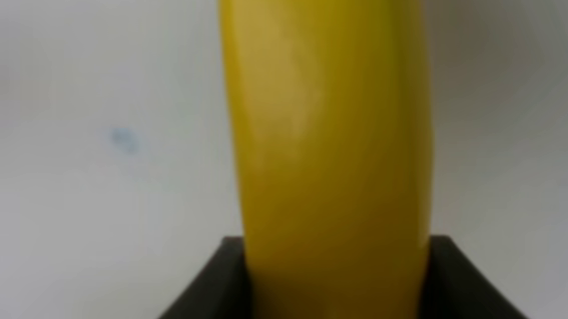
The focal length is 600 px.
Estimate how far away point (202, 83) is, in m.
0.151
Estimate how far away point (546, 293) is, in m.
0.162
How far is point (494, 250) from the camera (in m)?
0.159
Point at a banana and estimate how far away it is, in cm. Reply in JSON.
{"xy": [326, 47], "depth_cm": 8.5}
